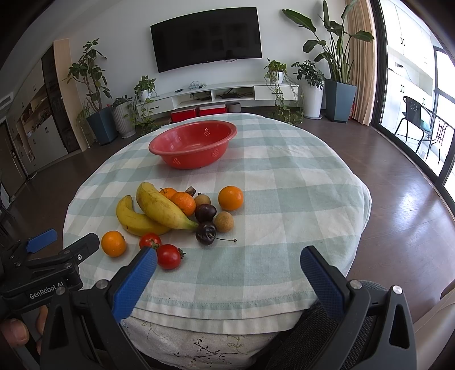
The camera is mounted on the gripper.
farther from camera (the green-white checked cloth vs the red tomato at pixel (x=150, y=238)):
the green-white checked cloth
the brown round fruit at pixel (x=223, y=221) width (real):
2.5 cm
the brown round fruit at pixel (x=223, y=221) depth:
22.3 cm
